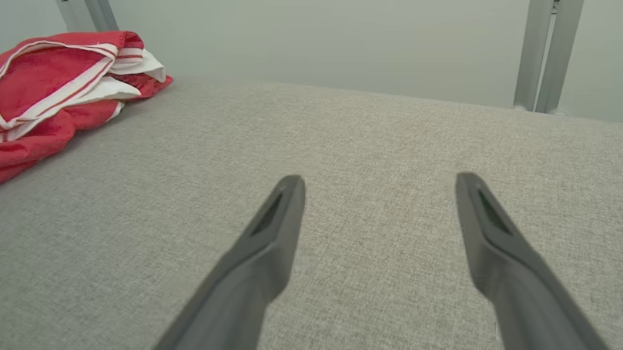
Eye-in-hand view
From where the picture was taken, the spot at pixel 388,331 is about 18.1 cm away.
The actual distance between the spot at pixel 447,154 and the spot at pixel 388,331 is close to 15.9 cm.
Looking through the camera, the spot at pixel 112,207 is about 29.8 cm away.
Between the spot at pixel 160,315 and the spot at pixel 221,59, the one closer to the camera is the spot at pixel 160,315.
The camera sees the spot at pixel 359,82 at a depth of 75.5 cm.
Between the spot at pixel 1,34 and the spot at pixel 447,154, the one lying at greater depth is the spot at pixel 1,34.
